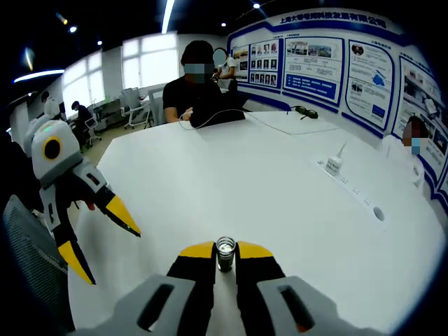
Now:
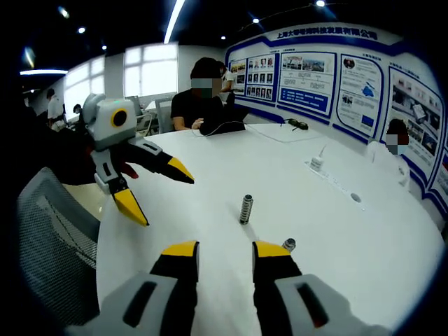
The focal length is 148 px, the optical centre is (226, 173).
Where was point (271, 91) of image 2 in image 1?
[276, 77]
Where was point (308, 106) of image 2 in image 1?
[315, 93]
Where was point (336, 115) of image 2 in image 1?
[345, 103]
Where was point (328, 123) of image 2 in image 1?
[337, 111]
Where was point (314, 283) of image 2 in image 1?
on the gripper
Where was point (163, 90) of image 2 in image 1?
[163, 80]
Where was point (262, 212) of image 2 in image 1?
hidden
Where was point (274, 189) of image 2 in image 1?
[277, 209]
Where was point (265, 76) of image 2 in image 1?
[269, 62]
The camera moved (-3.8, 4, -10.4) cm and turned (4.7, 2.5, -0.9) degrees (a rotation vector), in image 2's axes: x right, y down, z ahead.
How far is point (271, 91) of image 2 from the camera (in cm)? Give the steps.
Match in image 1: (276, 77)
Lens distortion: too large to triangulate
Depth ≈ 258.9 cm
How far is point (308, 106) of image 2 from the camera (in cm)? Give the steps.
Match in image 1: (315, 93)
Lens distortion: too large to triangulate
Depth ≈ 196.7 cm
